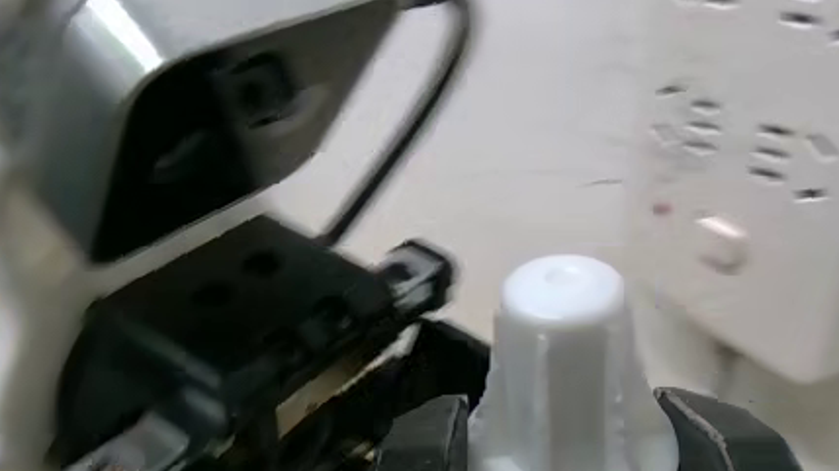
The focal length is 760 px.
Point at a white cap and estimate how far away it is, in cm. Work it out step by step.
Position in the image: (570, 436)
Endpoints: (470, 446), (675, 446)
Apparent size = 675 - 470 = 205 px
Real size ~ 2.3 cm
Distance from the camera = focal length * real size / apparent size = 760 * 2.3 / 205 = 8.5 cm
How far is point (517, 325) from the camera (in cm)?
7.8
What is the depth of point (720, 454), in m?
0.079
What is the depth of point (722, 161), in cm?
20.8
